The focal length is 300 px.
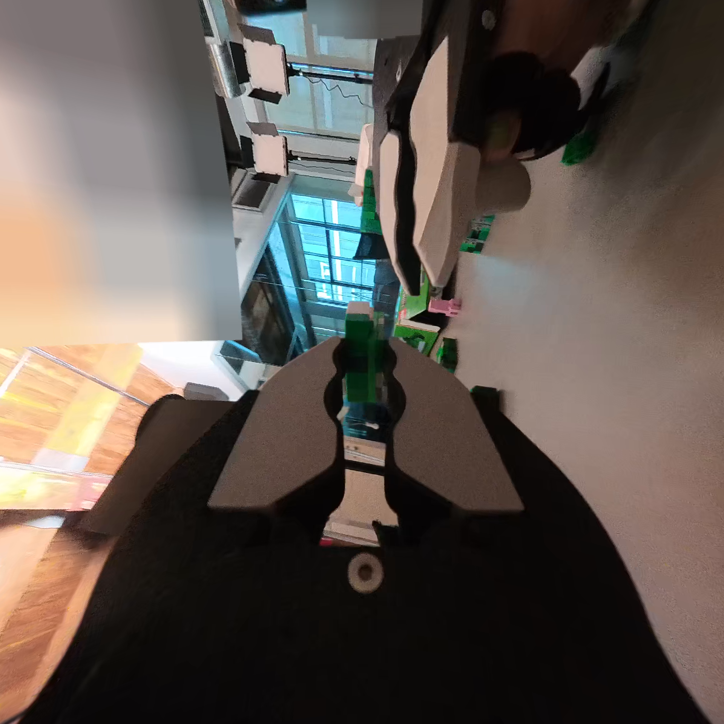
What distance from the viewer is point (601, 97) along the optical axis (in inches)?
6.47

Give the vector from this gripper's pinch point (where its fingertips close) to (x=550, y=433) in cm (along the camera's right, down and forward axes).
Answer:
(9.8, 4.6, 1.4)

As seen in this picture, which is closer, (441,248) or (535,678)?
(535,678)

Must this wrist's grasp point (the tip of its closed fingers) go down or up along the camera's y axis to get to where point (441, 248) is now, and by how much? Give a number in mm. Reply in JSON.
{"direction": "up", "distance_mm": 41}

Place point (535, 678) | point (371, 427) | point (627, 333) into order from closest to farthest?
point (535, 678)
point (627, 333)
point (371, 427)

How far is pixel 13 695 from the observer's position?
2669mm

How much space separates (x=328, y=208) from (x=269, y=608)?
5.405 meters

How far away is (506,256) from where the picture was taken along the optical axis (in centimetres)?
26.8

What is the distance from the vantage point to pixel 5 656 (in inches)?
100.42

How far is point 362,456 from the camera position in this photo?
391.8 centimetres

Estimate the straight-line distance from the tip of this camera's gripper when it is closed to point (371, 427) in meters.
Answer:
4.020

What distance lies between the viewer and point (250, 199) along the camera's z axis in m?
3.905

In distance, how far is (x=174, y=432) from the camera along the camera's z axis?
66.2cm

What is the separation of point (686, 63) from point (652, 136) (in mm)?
22

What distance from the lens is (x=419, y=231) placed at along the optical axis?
0.137m

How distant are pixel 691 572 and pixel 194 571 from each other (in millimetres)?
124

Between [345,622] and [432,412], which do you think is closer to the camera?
[345,622]

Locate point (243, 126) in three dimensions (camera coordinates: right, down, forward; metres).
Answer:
(-1.486, -2.945, 3.793)

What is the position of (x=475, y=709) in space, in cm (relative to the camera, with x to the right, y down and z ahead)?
(1.4, 4.3, 3.7)

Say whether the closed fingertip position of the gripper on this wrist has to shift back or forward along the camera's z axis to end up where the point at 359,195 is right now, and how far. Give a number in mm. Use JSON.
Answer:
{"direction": "forward", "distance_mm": 492}

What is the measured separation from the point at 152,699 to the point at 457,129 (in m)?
0.164

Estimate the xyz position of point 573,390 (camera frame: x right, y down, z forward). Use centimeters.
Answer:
(10.1, 1.3, 14.6)

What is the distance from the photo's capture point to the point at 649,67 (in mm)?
132

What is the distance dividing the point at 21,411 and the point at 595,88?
140.56 inches

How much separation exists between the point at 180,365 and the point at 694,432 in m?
3.825

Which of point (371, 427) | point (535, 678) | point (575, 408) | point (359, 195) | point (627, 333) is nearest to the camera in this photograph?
point (535, 678)
